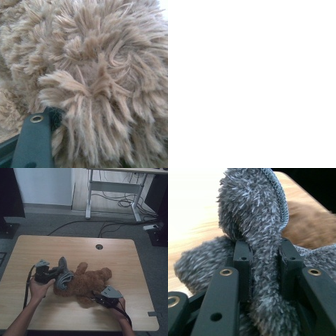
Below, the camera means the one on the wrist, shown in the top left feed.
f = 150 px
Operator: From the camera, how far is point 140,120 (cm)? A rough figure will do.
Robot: Approximately 7 cm.
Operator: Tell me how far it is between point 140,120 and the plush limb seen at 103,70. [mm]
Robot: Straight line: 29 mm.
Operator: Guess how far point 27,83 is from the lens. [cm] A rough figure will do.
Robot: Around 10 cm.
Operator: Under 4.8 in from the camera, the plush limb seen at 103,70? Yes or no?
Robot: yes
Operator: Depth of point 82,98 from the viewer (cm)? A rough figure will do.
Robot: Roughly 7 cm from the viewpoint.
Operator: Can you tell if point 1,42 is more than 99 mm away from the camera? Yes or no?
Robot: yes
